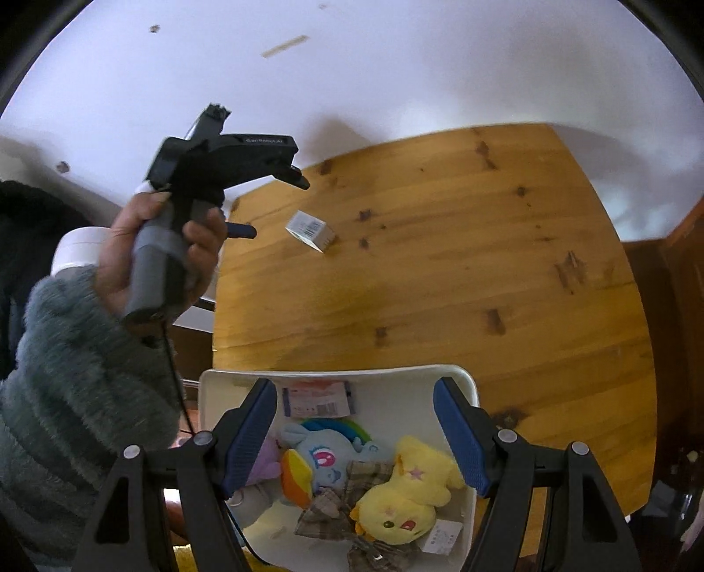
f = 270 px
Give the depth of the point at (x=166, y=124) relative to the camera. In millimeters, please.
The depth is 326 millimeters.
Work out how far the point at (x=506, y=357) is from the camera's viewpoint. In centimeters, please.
It's roughly 25.8 centimeters from the lens.
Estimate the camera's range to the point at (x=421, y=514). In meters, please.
About 0.177 meters from the camera.
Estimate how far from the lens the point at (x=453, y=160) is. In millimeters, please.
Estimated at 354 millimeters.
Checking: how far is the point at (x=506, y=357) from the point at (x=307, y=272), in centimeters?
It's about 29.1 centimeters.
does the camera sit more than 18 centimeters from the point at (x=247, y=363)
Yes.
